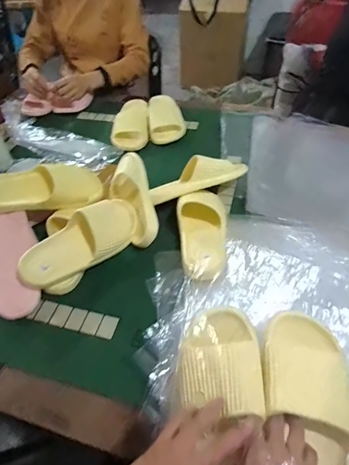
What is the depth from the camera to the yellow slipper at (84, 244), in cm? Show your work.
Edges: (18, 273), (136, 212)
True size across the view ≈ 25.9 cm
Size in the image = √((136 - 18)² + (273 - 212)²) = 133 px
Focal length ≈ 320 px
Distance = focal length × true size / size in the image = 320 × 25.9 / 133 = 62.3 cm
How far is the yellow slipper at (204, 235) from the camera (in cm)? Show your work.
Edges: (199, 191), (209, 280)
True size across the view ≈ 18.5 cm
Size in the image = √((209 - 199)² + (280 - 191)²) = 90 px
Distance = focal length × true size / size in the image = 320 × 18.5 / 90 = 65.8 cm
